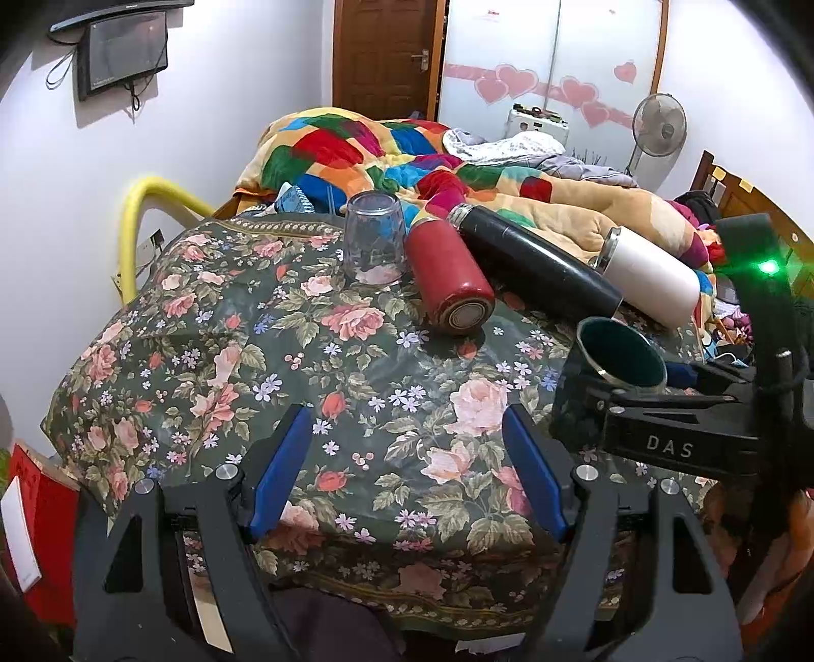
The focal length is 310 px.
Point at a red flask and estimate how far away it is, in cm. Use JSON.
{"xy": [456, 293], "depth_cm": 24.8}
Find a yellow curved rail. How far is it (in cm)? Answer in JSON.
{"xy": [156, 187], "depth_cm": 84.2}
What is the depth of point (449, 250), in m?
0.278
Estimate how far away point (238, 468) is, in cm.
6.9
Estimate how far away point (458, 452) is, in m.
0.217
